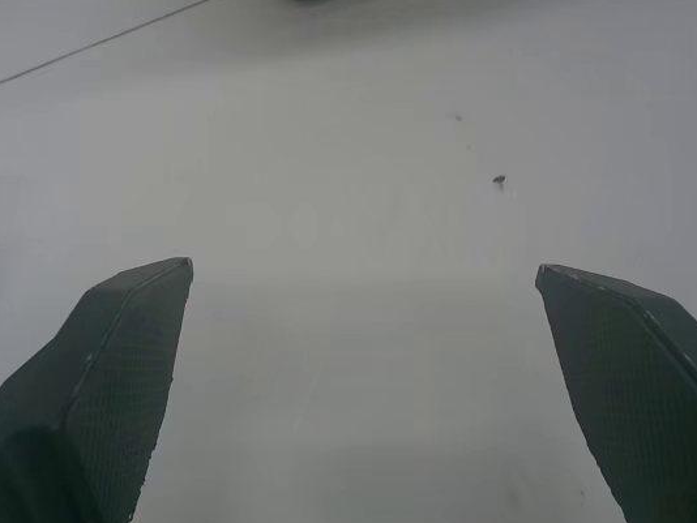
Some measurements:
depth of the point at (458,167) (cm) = 19
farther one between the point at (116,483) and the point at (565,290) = point at (565,290)
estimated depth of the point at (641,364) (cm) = 7
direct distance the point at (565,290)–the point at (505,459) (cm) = 4
